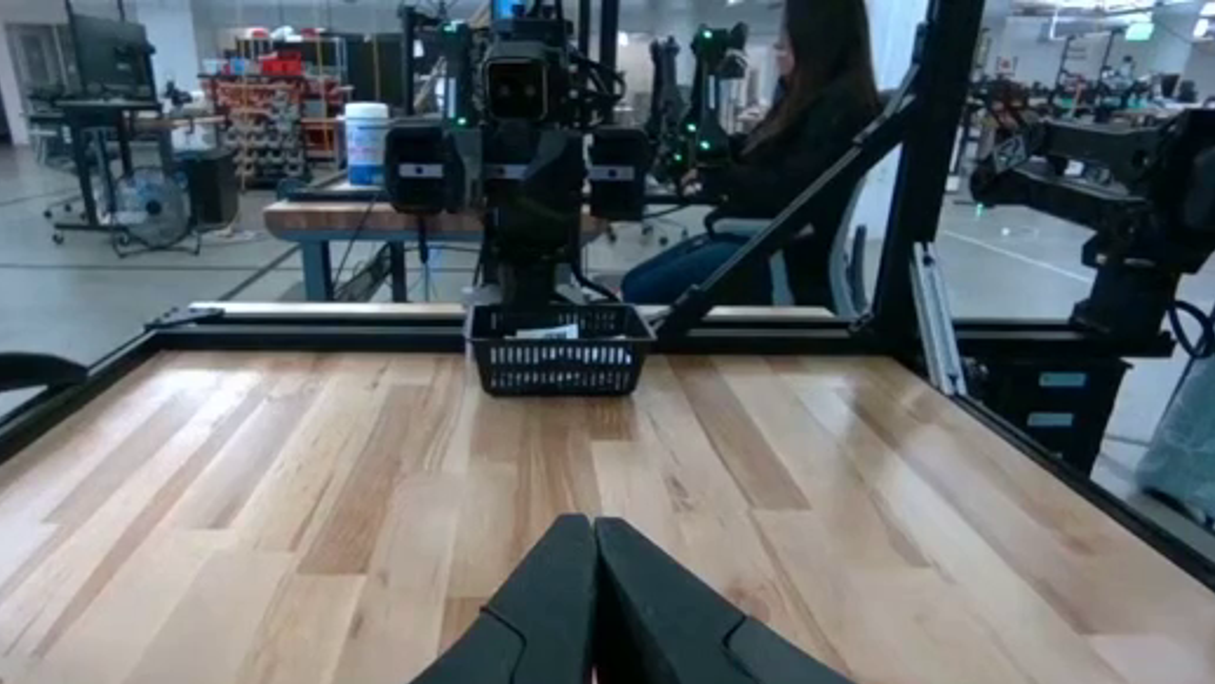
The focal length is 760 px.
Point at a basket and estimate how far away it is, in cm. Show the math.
Location: (586, 365)
Opposite edges: (476, 352), (647, 349)
Span in pixels = √((647 - 476)² + (352 - 349)²) = 171 px
Actual span ≈ 15.3 cm
Distance = focal length × actual span / span in pixels = 760 × 15.3 / 171 = 68.0 cm
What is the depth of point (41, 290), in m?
3.728
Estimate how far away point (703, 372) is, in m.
0.747
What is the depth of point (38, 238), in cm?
452.2
